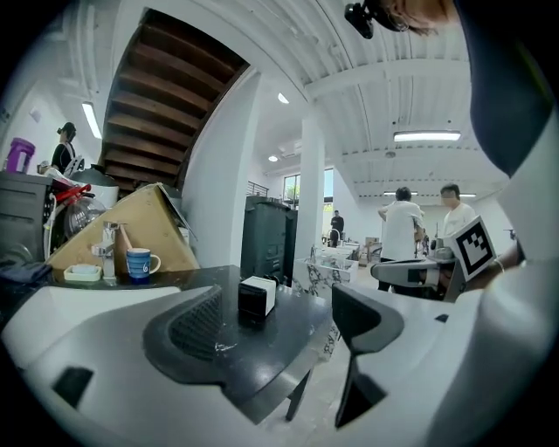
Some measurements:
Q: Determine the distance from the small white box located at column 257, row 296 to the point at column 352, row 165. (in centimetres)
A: 377.0 cm
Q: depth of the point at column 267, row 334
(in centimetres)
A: 19.2 cm
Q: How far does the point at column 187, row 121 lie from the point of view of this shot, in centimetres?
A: 114.7 cm
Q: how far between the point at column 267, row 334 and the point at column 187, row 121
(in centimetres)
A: 202.1 cm
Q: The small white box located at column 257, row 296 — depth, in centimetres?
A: 25.1 cm
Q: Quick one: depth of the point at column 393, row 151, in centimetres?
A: 172.3 cm
